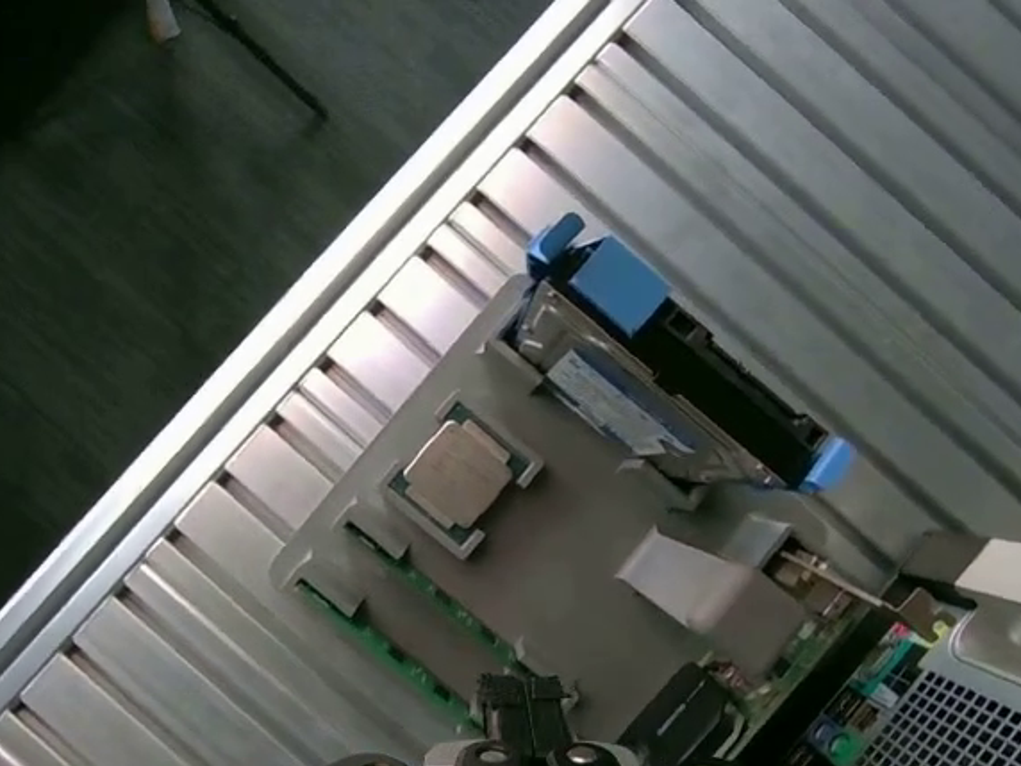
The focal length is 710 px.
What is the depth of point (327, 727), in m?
0.364
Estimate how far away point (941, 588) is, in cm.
33.4
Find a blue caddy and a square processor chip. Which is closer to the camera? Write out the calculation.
Blue caddy: pixel (623, 288), depth: about 21.4 cm
Square processor chip: pixel (459, 472), depth: about 35.0 cm
Depths: 21.4 < 35.0
Closer: blue caddy
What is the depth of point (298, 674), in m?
0.364
